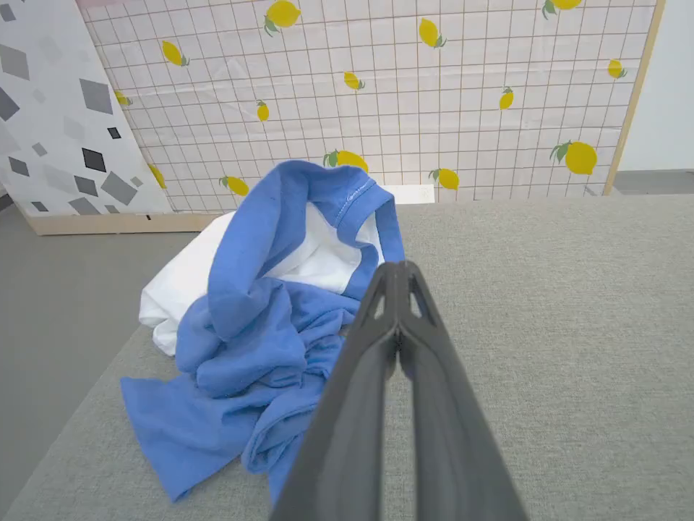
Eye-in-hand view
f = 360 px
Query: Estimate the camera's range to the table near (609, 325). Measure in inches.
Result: Roughly 9.9 in
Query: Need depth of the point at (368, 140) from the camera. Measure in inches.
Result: Roughly 35.4 in
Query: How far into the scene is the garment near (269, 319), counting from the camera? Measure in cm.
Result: Roughly 23.0 cm
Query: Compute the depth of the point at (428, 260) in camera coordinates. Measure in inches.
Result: Roughly 13.7 in
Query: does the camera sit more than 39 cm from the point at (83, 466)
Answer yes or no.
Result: No
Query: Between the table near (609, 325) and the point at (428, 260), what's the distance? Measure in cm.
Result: Roughly 16.1 cm
